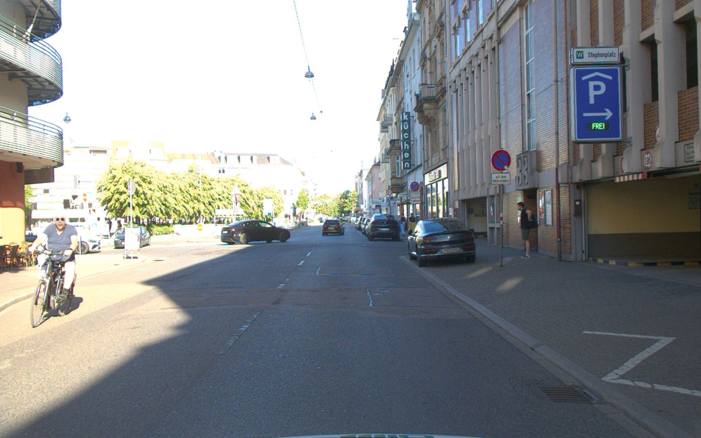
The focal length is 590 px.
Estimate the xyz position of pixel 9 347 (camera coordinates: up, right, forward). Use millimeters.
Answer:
(-1718, -4729, 8039)

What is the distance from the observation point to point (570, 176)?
16847 millimetres

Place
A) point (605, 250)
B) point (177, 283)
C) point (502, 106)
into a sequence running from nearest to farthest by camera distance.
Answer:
point (177, 283), point (605, 250), point (502, 106)

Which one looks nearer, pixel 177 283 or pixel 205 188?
pixel 177 283

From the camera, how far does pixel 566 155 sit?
56.0 feet

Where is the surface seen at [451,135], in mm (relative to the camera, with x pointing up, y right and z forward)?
(4447, 5551, 34252)

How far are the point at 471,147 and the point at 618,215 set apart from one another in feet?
40.5

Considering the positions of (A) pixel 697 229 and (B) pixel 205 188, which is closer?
(A) pixel 697 229

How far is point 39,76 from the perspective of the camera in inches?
859

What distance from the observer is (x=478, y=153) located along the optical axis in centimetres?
2754

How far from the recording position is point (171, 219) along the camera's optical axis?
7056 cm

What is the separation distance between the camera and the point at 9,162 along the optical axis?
72.0 feet

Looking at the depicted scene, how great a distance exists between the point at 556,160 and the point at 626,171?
4249 millimetres

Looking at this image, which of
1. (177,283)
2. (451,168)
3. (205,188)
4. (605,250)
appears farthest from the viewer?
(205,188)

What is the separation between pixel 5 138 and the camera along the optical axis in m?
19.3

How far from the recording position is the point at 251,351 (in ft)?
22.6

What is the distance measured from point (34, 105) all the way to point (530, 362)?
89.1 feet

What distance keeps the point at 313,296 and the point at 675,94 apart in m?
8.06

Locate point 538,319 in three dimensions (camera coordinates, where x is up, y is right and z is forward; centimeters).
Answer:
(-150, 275, 890)

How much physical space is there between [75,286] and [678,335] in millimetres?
9333

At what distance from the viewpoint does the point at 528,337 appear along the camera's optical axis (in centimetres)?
774

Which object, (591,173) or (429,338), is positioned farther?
(591,173)

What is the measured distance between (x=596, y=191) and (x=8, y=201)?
2047cm
